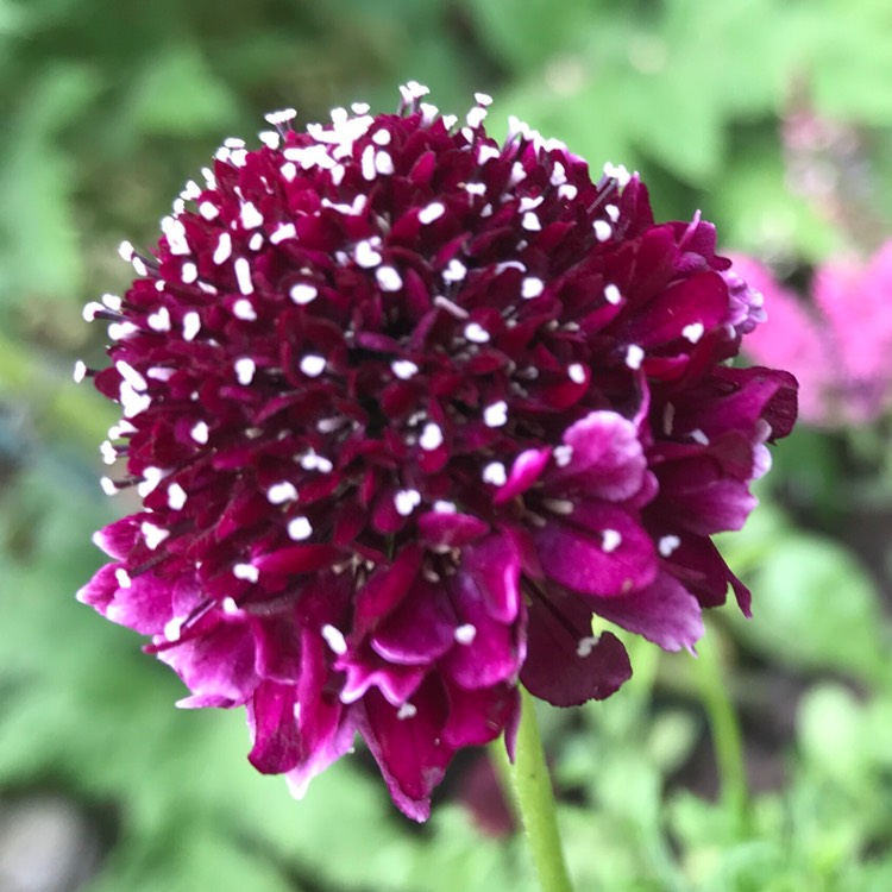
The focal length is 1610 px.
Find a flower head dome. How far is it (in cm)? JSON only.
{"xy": [423, 435], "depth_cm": 10.5}
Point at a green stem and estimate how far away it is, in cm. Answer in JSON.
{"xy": [723, 727], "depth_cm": 17.1}
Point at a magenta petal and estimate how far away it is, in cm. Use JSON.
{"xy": [408, 747], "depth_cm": 10.7}
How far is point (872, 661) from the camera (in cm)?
23.4
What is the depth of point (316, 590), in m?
0.11
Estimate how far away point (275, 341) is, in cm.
10.8
